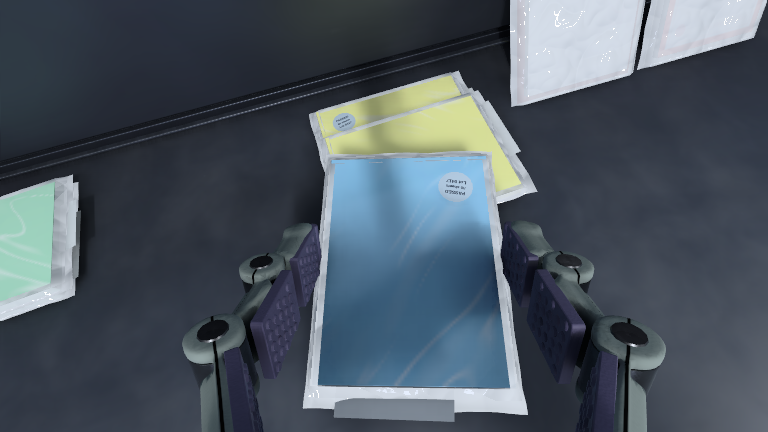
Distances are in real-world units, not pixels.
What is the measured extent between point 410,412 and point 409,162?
0.107 meters

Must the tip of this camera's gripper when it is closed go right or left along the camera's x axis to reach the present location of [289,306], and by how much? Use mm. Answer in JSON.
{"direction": "left", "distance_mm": 42}

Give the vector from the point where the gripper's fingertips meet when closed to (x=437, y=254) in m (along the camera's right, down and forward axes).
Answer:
(0.013, -0.001, 0.010)

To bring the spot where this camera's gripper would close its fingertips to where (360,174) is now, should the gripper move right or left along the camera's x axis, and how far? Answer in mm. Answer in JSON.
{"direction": "left", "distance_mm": 22}

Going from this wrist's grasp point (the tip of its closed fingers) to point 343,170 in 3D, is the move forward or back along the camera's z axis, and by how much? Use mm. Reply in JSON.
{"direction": "forward", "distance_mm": 31}

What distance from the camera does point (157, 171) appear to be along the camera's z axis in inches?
9.52

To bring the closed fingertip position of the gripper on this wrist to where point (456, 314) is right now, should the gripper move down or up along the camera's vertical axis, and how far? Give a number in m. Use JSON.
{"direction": "down", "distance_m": 0.022}

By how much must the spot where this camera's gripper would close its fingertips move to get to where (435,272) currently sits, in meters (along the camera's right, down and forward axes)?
(0.011, 0.006, 0.007)

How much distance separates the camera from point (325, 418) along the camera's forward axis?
0.172m

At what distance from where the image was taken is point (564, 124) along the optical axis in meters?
0.234

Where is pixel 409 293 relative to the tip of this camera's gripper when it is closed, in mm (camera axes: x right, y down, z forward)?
(0, 14, 4)

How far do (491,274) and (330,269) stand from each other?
0.068m

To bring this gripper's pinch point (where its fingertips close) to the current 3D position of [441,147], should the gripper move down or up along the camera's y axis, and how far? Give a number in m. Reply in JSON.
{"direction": "up", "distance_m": 0.060}

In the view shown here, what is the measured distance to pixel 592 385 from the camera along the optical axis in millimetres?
76

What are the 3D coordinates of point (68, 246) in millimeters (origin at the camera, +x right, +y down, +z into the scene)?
(-191, 18, 209)

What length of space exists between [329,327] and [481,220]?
0.261ft

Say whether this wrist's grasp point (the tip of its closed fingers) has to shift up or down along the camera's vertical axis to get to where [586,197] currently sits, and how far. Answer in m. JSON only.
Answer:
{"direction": "up", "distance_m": 0.029}

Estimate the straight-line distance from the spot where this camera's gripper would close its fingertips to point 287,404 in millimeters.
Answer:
105

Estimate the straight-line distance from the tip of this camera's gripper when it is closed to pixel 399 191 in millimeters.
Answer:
38

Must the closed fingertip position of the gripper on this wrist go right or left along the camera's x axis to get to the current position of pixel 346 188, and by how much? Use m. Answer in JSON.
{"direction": "left", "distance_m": 0.028}
